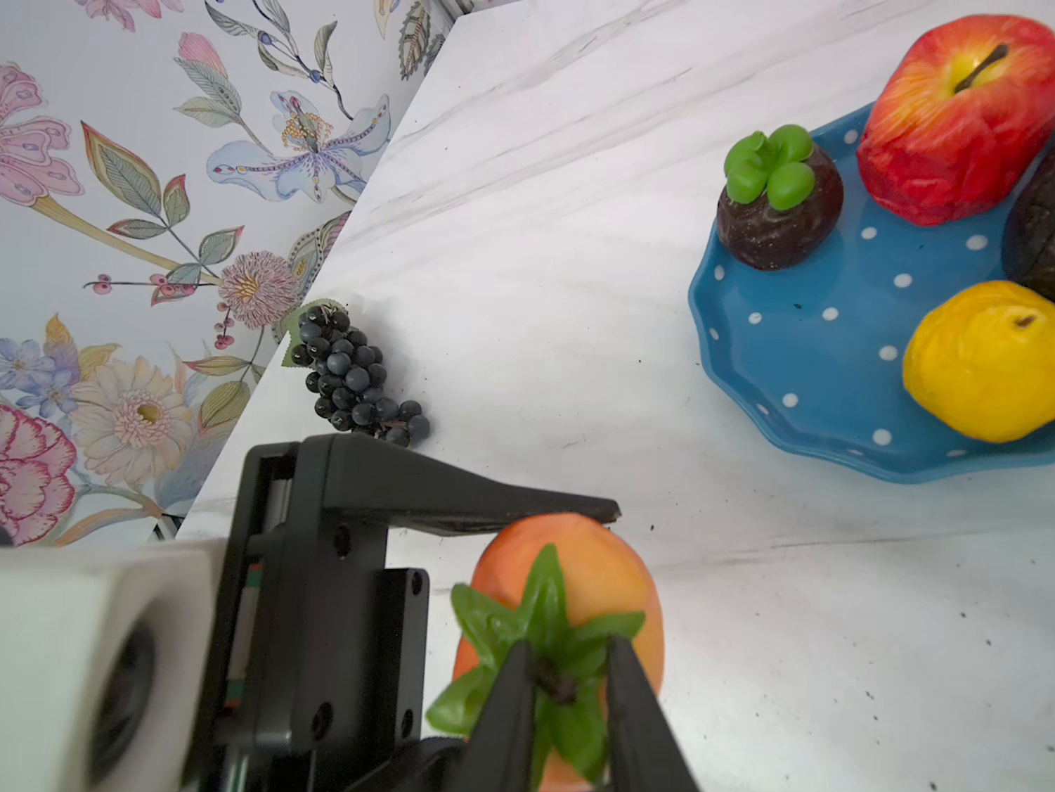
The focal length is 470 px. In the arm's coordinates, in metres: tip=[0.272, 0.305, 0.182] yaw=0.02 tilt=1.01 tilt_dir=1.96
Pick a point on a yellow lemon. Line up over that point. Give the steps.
Yellow lemon: at (1003, 356)
Spot straight below the gripper: (571, 673)
Gap right in the picture ≈ 0.115 m
Gap up in the picture ≈ 0.093 m
Picture right, in the arm's axes = (cos(yaw), sin(yaw)) = (cos(0.02), sin(0.02)) = (1.000, 0.020)
Picture up, in the arm's axes = (-sin(yaw), cos(yaw)) = (-0.020, 1.000)
Move = gap right × picture right + gap up × picture up = 0.115 × (1.000, 0.020) + 0.093 × (-0.020, 1.000) = (0.113, 0.095) m
New position = tip + move = (0.272, 0.305) + (0.113, 0.095) = (0.385, 0.400) m
Length of the move = √(0.113² + 0.095²) = 0.148 m
Lined up to begin with (within 0.02 m)? 0.148 ≥ 0.02, so no
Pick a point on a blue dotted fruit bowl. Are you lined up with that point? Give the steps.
Blue dotted fruit bowl: at (806, 332)
Spot straight below the gripper: (571, 673)
Gap right in the picture ≈ 0.058 m
Gap up in the picture ≈ 0.149 m
Picture right, in the arm's axes = (cos(yaw), sin(yaw)) = (cos(0.02), sin(0.02)) = (1.000, 0.020)
Picture up, in the arm's axes = (-sin(yaw), cos(yaw)) = (-0.020, 1.000)
Move = gap right × picture right + gap up × picture up = 0.058 × (1.000, 0.020) + 0.149 × (-0.020, 1.000) = (0.055, 0.150) m
New position = tip + move = (0.272, 0.305) + (0.055, 0.150) = (0.327, 0.455) m
Length of the move = √(0.055² + 0.150²) = 0.160 m
Lined up (within 0.02 m)? 0.160 ≥ 0.02, so no
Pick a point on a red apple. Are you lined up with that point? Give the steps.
Red apple: at (966, 115)
Spot straight below the gripper: (571, 673)
Gap right in the picture ≈ 0.129 m
Gap up in the picture ≈ 0.183 m
Picture right, in the arm's axes = (cos(yaw), sin(yaw)) = (cos(0.02), sin(0.02)) = (1.000, 0.020)
Picture up, in the arm's axes = (-sin(yaw), cos(yaw)) = (-0.020, 1.000)
Move = gap right × picture right + gap up × picture up = 0.129 × (1.000, 0.020) + 0.183 × (-0.020, 1.000) = (0.125, 0.186) m
New position = tip + move = (0.272, 0.305) + (0.125, 0.186) = (0.397, 0.491) m
Length of the move = √(0.125² + 0.186²) = 0.224 m
Lined up (within 0.02 m)? 0.224 ≥ 0.02, so no
